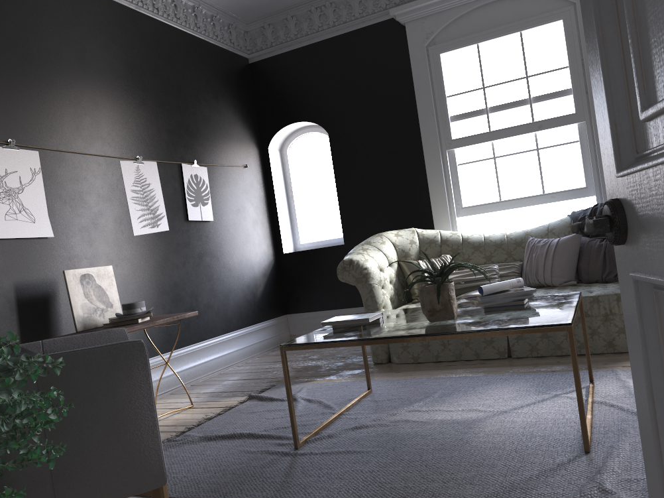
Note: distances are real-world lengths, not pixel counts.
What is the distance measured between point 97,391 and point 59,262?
107 inches

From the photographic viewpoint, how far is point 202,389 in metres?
5.05

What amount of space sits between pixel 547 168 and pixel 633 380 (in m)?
5.24

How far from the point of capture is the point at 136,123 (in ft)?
17.6

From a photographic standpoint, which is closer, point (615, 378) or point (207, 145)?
point (615, 378)

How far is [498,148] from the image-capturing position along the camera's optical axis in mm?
6084

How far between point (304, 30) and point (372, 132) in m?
1.48

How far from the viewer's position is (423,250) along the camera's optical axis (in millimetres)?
5712

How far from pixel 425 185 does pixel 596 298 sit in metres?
2.58

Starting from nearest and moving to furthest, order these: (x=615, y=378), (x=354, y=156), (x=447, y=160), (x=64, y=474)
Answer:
(x=64, y=474) → (x=615, y=378) → (x=447, y=160) → (x=354, y=156)

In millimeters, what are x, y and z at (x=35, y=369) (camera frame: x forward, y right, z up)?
(1543, -780, -316)

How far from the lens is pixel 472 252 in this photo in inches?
220

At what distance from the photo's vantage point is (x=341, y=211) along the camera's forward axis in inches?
271

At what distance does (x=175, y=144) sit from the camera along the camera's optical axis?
5823mm

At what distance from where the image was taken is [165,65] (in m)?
5.85

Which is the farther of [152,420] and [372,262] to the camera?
[372,262]

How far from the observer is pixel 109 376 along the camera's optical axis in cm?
205

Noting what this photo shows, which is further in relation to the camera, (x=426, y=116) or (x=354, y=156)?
(x=354, y=156)

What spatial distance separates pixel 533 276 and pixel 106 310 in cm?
348

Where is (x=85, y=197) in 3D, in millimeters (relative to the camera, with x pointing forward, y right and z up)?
(4713, -1972, 407)

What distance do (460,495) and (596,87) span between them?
1.74 metres

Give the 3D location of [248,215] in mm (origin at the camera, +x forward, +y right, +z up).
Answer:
(6819, -971, 383)

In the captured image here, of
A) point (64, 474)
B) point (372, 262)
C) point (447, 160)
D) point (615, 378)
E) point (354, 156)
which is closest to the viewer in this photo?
point (64, 474)
